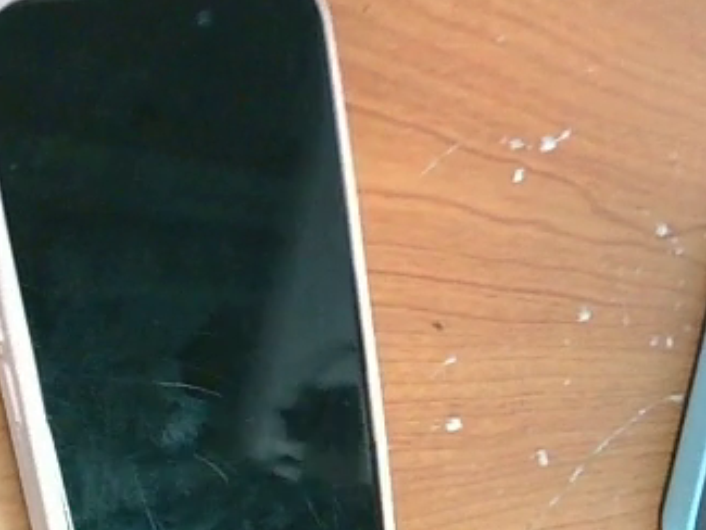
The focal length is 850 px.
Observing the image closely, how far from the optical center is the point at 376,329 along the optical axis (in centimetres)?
20.7

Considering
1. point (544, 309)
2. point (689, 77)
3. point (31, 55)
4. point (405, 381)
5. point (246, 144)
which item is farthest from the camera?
point (689, 77)

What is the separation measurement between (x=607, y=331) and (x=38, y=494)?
0.657ft

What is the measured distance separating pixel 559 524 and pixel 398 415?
0.308 ft

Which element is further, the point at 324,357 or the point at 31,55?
the point at 324,357

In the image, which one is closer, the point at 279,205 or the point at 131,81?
the point at 131,81

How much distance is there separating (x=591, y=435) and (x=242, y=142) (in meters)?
0.183

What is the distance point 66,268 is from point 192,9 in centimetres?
4.9

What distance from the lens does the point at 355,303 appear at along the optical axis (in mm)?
181

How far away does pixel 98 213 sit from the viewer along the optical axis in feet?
0.451

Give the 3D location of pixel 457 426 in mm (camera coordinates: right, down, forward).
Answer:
(28, 43, 235)

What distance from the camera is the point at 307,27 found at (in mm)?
161

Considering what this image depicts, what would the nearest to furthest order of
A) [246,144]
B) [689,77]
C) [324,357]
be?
[246,144] → [324,357] → [689,77]

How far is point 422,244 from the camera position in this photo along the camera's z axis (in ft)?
0.705

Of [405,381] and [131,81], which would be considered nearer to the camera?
[131,81]

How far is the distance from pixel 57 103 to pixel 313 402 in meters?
0.081

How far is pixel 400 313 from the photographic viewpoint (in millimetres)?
212

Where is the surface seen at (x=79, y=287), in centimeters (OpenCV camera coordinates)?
(-4.4, 0.4, 13.7)

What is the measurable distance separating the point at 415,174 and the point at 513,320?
0.062m

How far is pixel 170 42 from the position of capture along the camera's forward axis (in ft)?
0.463

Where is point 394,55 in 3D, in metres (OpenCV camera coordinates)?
(0.010, -0.050, 0.199)

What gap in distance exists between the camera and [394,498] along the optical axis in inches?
8.66

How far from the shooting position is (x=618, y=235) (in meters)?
0.284
